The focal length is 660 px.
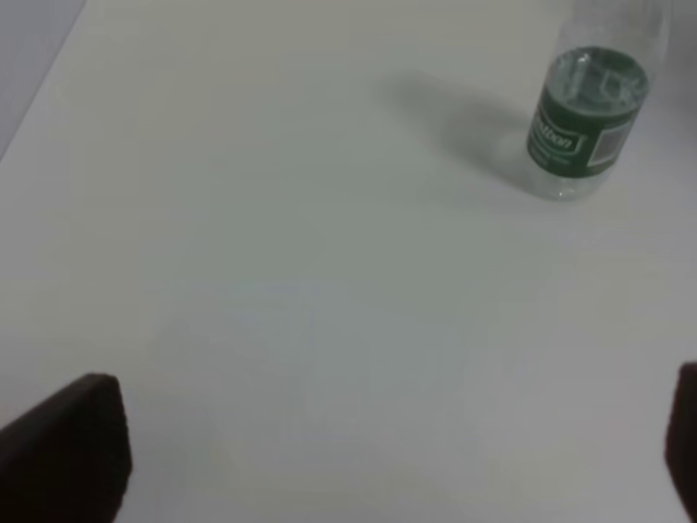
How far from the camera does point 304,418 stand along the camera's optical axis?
1.209 ft

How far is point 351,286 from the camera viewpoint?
1.386 ft

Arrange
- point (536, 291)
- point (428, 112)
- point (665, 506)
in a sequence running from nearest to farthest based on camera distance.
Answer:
point (665, 506) < point (536, 291) < point (428, 112)

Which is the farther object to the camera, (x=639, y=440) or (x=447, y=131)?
(x=447, y=131)

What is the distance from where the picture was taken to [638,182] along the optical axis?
47.4cm

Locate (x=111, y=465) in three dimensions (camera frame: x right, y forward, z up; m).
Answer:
(-0.043, 0.119, -0.036)

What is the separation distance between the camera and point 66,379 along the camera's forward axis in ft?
1.25

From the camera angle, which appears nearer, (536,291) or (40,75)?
(536,291)

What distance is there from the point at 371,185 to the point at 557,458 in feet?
0.72

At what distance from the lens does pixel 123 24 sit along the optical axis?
1.894ft

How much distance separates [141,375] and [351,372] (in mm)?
122

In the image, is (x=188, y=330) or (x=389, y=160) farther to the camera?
(x=389, y=160)

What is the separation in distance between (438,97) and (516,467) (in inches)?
11.63

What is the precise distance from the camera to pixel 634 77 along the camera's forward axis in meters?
0.37

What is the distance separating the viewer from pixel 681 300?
417 millimetres

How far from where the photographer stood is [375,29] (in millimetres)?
574

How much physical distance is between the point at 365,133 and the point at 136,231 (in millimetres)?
182

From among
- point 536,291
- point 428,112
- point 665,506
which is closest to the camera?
point 665,506

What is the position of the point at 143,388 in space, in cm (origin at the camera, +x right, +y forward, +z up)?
(-12.1, 37.9, -7.0)

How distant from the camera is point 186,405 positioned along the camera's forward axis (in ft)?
1.22

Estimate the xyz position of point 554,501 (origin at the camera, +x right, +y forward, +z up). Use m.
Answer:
(0.103, 0.343, -0.122)

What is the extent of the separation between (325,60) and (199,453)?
339 millimetres

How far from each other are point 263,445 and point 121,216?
0.644 ft
